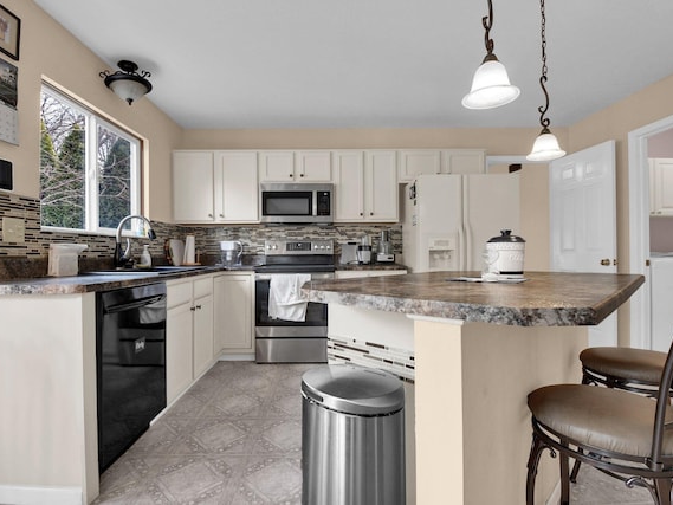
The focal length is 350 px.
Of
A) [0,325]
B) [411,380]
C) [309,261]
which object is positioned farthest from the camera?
[309,261]

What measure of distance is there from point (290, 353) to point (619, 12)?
3.35m

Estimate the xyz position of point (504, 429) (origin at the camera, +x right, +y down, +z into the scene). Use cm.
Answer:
(48, 50, 101)

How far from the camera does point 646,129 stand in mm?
3092

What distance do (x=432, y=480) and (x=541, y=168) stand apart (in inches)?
205

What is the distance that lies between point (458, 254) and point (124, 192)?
119 inches

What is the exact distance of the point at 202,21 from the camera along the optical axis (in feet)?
6.84

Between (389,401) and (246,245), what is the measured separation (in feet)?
10.7

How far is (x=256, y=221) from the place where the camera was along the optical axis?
12.1ft

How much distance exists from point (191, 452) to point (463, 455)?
156 cm

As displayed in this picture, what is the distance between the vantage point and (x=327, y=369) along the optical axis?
3.67 ft

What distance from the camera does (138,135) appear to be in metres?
3.02

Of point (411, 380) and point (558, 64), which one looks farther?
point (558, 64)

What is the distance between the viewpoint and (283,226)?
3.92 metres

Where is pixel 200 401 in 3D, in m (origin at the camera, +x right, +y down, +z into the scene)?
(-0.95, 1.04, 2.41)

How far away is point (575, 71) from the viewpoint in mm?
2805

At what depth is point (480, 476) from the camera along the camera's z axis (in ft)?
2.86

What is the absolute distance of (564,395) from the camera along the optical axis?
1051 mm

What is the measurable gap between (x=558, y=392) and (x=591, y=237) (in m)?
3.03

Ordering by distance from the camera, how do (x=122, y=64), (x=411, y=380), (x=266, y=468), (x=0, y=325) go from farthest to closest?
(x=122, y=64)
(x=266, y=468)
(x=0, y=325)
(x=411, y=380)

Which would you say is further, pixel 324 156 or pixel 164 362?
pixel 324 156

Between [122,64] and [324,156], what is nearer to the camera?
[122,64]

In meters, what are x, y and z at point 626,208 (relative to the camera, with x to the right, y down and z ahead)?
(2.70, -0.41, 3.34)
